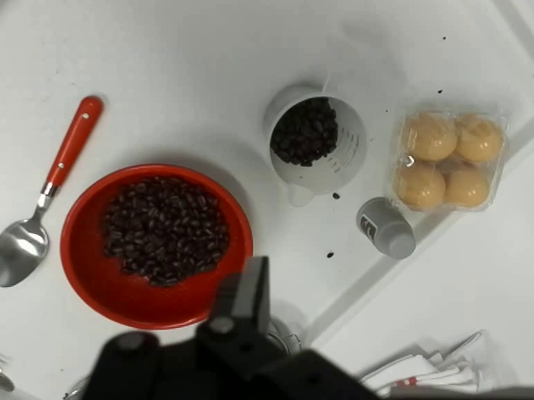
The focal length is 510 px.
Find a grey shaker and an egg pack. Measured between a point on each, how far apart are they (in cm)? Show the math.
Grey shaker: pixel (386, 227), depth ≈ 50.4 cm
Egg pack: pixel (450, 161), depth ≈ 50.2 cm
Gap across the image ≈ 9.2 cm
Depth gap = 50.4 - 50.2 = 0.2 cm
Total distance = √(gap across the image² + depth gap²) = √(9.2² + 0.2²) = 9.2 cm
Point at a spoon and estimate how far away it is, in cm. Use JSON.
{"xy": [21, 250], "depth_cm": 47.3}
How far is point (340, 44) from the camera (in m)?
0.46
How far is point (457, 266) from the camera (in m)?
0.61
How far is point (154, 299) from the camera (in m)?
0.51
